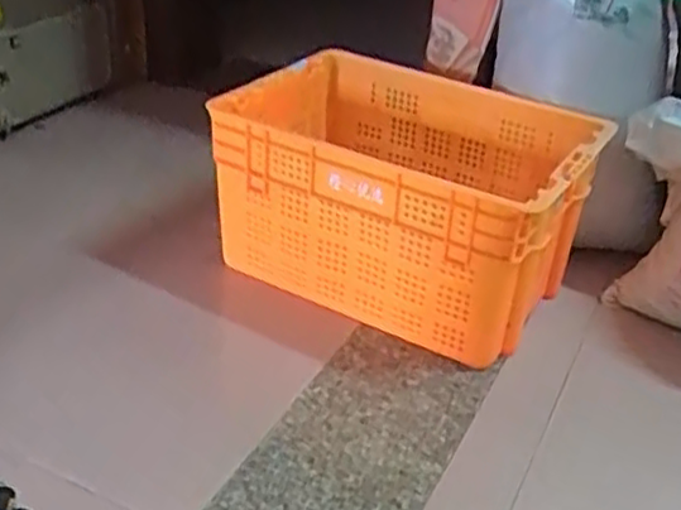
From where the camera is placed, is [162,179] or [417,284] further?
[162,179]

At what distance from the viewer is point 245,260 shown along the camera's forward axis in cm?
153.3

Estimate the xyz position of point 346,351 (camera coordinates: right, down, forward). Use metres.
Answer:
(0.011, 0.161, 1.374)

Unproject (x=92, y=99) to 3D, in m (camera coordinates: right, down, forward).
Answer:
(-0.636, -0.401, 2.147)

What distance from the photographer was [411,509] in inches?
43.02

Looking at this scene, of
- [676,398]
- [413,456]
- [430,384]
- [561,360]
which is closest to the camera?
[413,456]

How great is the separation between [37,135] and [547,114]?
4.053ft

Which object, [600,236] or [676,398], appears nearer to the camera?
[676,398]

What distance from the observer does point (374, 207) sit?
1286 millimetres

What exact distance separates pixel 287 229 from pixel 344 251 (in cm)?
11.2

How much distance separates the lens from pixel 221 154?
139.2 centimetres

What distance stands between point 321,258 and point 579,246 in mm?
703

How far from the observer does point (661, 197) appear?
1.56 m

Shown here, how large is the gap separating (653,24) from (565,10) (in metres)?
0.15

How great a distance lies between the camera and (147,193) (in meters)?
1.88

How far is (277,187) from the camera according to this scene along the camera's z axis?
136.7 centimetres

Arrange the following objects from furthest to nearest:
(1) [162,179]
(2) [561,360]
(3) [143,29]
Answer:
(3) [143,29] > (1) [162,179] > (2) [561,360]

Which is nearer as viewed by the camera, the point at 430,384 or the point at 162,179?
the point at 430,384

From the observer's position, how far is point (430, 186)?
1199 mm

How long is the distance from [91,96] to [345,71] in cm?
85.4

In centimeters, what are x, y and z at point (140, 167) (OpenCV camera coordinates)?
(-46.7, -20.6, 195.2)

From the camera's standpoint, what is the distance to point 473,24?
157.8cm

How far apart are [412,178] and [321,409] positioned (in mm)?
373
